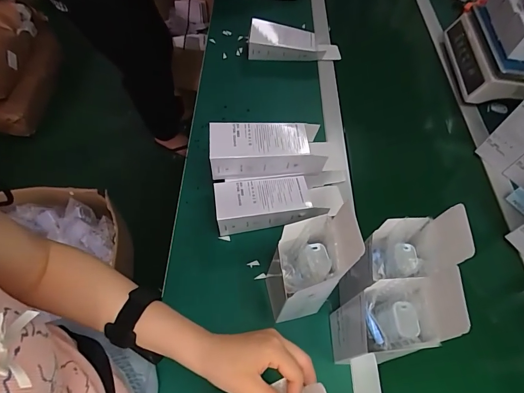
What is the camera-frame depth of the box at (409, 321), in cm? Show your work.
Opposite edges: (330, 331), (466, 304)
Actual span across the line of sight ≈ 18.5 cm
Apparent span = √((466 − 330)² + (331 − 304)²) = 139 px
Focal length ≈ 350 px
Depth = focal length × actual span / apparent span = 350 × 18.5 / 139 = 46.6 cm
